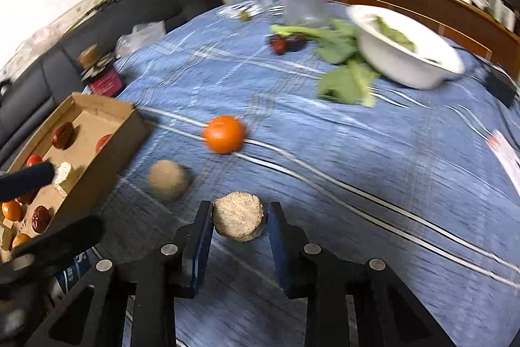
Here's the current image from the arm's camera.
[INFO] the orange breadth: 3.4 cm
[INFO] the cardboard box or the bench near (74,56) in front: the cardboard box
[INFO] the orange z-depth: 17.2 cm
